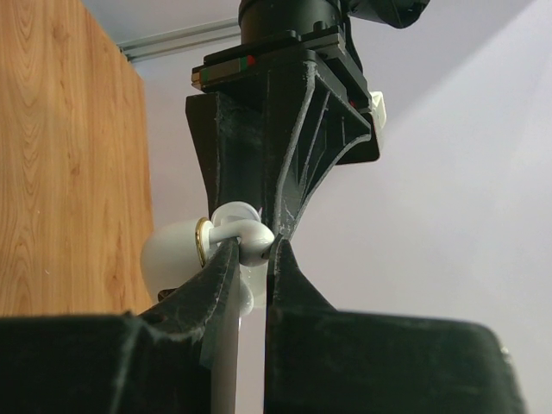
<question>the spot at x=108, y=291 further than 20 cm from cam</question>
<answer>yes</answer>
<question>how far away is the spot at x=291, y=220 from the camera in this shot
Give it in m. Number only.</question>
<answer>0.168</answer>
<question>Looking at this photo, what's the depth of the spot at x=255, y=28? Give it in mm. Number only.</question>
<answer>195</answer>
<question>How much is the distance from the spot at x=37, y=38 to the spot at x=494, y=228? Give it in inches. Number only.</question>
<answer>28.8</answer>
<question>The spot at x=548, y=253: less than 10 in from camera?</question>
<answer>no</answer>
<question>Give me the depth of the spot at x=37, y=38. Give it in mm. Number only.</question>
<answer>434</answer>
